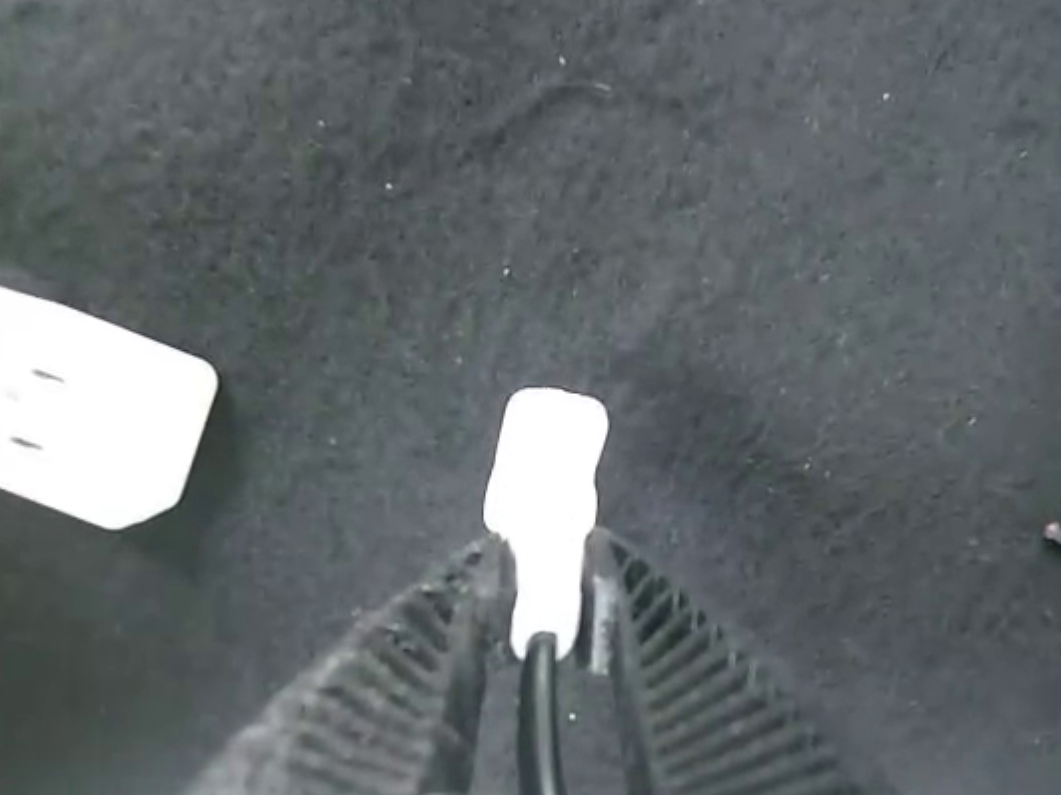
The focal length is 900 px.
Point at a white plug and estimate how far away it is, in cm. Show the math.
Pixel: (544, 466)
Endpoints: (484, 514), (590, 531)
Size in the image = √((590 - 484)² + (531 - 514)²) = 107 px
True size ≈ 1.6 cm
Depth = focal length · true size / size in the image = 900 · 1.6 / 107 = 13.5 cm
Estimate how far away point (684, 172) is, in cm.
16.2
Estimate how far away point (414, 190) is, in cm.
16.1
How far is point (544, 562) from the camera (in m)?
0.129
